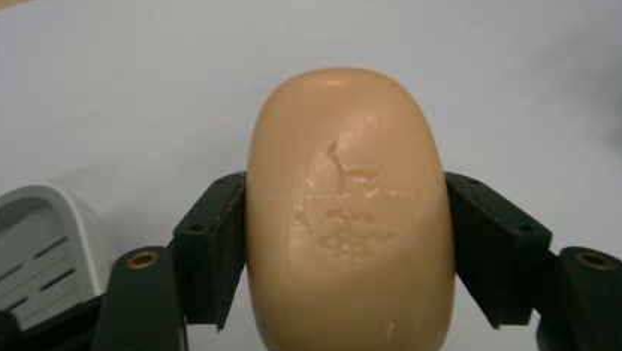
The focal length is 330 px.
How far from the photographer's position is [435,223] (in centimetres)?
7.8

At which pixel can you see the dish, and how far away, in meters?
(38, 247), 0.151 meters

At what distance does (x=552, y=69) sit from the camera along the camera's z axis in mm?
268

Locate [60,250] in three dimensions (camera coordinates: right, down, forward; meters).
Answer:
(-0.116, 0.035, 0.148)

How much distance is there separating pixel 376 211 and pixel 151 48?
0.258 meters

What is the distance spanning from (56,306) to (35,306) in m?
0.011

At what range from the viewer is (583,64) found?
27.2 centimetres

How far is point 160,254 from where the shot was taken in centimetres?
6.6

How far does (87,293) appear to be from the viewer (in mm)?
126

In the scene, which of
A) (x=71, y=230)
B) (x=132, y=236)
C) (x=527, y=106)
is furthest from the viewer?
(x=527, y=106)

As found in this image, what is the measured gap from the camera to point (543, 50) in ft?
0.911

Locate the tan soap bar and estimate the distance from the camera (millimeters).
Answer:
[350,214], 75 millimeters

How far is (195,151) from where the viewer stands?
219 millimetres

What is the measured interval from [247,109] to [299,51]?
2.79 inches

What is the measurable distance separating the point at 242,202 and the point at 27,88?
25.3 cm

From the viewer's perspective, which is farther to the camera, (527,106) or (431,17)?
(431,17)

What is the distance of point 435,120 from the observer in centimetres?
23.9

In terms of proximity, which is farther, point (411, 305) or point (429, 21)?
point (429, 21)

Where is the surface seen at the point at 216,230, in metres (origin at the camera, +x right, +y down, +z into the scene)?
(-0.020, 0.012, 0.068)
